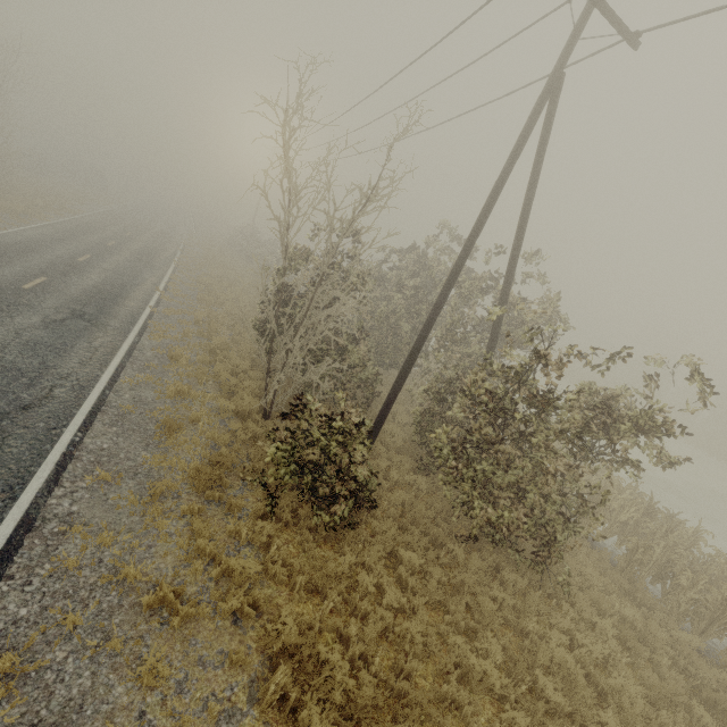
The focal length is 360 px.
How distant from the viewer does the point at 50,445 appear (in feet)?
22.7

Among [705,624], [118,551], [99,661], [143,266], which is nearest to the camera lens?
[99,661]

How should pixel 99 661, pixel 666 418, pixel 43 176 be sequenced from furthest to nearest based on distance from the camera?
pixel 43 176 > pixel 666 418 > pixel 99 661

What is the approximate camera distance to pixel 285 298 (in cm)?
1256

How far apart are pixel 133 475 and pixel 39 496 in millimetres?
1462

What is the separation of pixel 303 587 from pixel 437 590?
2622 millimetres

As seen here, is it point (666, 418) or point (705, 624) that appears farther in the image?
point (705, 624)

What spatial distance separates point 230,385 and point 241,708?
851 cm

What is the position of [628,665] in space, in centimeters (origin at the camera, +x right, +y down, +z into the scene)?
(549, 624, 752)

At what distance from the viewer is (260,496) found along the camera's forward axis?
809cm

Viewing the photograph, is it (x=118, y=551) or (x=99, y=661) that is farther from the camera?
(x=118, y=551)

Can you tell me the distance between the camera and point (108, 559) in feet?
18.2

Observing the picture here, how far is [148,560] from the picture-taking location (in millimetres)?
5762

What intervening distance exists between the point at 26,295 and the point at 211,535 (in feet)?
37.6

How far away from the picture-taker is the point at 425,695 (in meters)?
5.13

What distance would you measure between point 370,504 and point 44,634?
17.4 ft

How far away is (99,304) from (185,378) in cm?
561

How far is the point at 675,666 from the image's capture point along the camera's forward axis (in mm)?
7875

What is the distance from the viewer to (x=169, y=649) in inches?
189

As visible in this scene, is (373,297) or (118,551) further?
(373,297)
